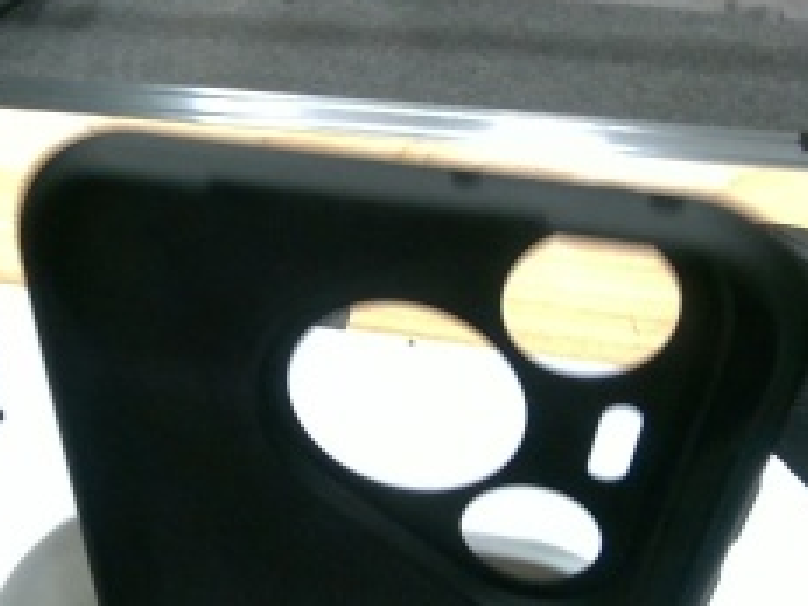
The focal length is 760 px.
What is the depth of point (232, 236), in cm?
7.6
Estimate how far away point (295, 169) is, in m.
0.072
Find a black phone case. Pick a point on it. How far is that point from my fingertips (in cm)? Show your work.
Where the fingertips would meet: pixel (362, 328), depth ≈ 11.2 cm
Black phone case: pixel (292, 576), depth ≈ 10.4 cm
Ahead = object depth - fingertip depth = 10.4 - 11.2 = -0.8 cm
Right of the fingertips ≈ -1.0 cm
Down from the fingertips ≈ 3.4 cm
Total distance = √(ahead² + right² + down²) = √((-0.8)² + (-1.0)² + 3.4²) = 3.6 cm
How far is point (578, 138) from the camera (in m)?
1.147
